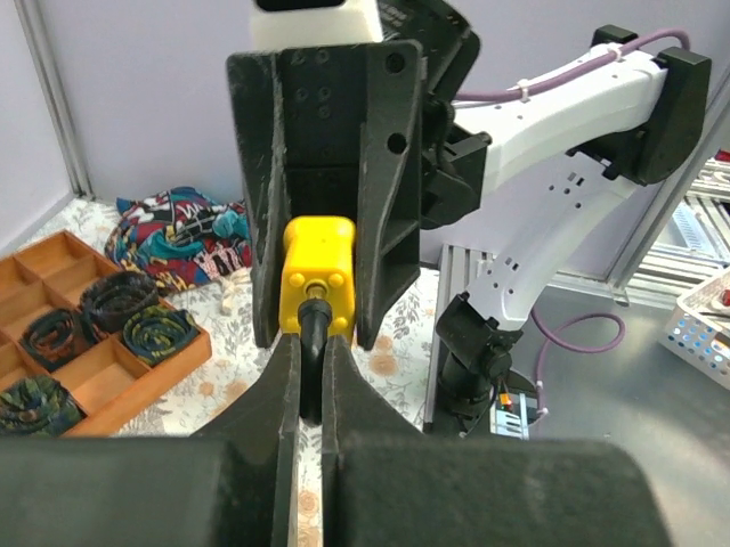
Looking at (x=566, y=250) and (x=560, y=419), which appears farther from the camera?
(x=560, y=419)

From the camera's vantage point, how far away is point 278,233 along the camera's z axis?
187 mm

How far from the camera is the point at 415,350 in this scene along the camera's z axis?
71.6 centimetres

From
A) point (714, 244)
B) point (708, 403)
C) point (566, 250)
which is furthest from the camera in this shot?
point (714, 244)

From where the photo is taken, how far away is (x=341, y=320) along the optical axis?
0.516ft

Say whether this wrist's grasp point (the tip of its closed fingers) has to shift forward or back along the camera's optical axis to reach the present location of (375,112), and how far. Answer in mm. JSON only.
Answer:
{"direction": "forward", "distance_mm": 46}

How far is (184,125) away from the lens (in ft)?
2.79

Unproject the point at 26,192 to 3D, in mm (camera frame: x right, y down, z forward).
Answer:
(-605, -147, 823)

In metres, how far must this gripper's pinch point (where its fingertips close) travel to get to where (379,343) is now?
0.58

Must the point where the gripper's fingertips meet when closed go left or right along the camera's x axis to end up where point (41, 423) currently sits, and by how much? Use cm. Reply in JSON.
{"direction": "left", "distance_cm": 32.7}

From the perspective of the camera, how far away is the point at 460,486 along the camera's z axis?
0.03 metres

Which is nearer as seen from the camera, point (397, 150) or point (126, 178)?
point (397, 150)

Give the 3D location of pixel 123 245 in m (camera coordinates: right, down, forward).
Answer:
(-0.375, -0.044, 0.729)

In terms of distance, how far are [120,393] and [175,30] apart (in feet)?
1.83

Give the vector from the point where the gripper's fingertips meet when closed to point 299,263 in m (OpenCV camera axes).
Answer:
(-0.005, -0.023, 0.005)

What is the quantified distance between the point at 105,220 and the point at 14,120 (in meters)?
0.21

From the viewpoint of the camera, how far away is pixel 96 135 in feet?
2.91

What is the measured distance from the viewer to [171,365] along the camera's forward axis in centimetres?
59.6

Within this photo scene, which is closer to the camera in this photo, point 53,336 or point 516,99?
point 516,99

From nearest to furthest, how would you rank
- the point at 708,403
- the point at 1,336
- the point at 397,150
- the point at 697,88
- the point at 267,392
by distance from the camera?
the point at 267,392 < the point at 397,150 < the point at 697,88 < the point at 1,336 < the point at 708,403

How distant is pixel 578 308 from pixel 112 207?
850 millimetres

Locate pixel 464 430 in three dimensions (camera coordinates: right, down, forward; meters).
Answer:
(0.122, 0.194, 0.617)

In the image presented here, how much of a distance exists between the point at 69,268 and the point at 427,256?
23.47 inches

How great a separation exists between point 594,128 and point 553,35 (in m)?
0.33

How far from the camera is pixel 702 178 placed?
1199 mm

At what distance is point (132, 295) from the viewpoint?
2.128ft

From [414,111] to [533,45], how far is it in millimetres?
576
